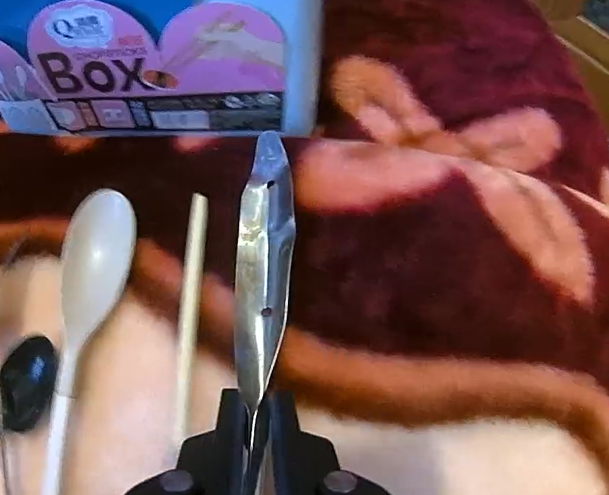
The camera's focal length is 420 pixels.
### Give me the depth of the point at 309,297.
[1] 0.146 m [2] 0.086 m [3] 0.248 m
1

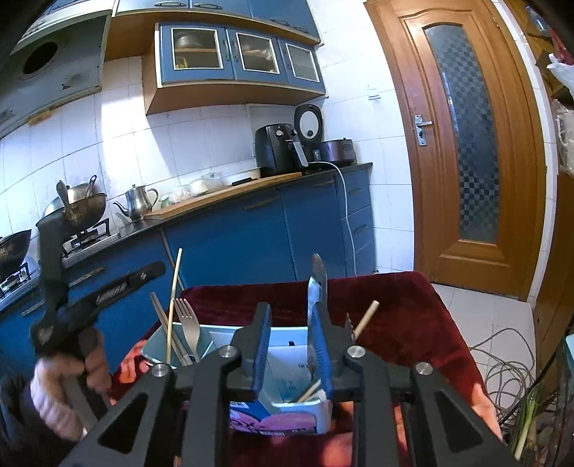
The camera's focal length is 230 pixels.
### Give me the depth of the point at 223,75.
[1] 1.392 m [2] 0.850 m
2

